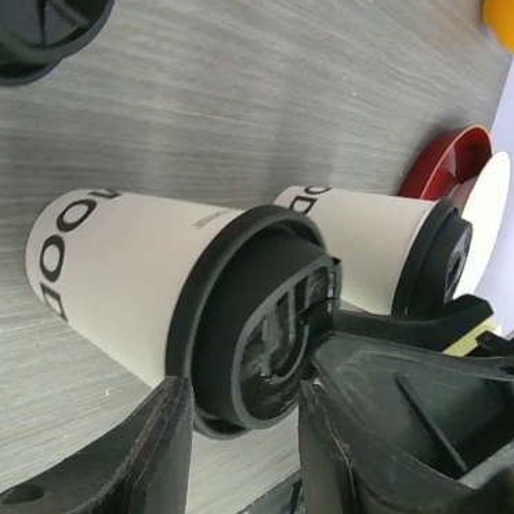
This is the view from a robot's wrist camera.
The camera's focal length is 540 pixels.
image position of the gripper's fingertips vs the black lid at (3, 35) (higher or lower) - lower
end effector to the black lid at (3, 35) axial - 8.2 cm
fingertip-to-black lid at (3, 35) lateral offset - 6.9 cm left
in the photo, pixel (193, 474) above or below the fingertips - below
